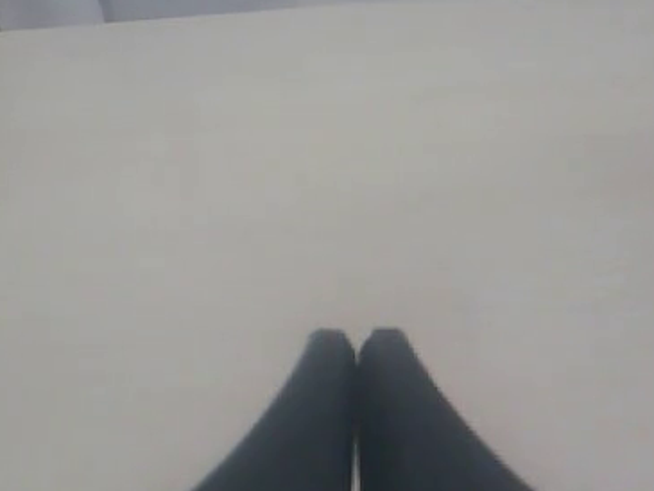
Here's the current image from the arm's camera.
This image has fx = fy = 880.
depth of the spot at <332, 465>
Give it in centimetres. Approximately 8.4 cm.
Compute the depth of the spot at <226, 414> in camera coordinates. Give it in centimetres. Approximately 36.0 cm.
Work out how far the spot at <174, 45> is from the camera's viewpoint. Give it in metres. Approximately 0.646 m.
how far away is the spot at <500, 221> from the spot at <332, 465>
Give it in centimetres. Approximately 37.2 cm.
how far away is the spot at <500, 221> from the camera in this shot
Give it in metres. Approximately 0.443 m.
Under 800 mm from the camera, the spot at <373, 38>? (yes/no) Yes.
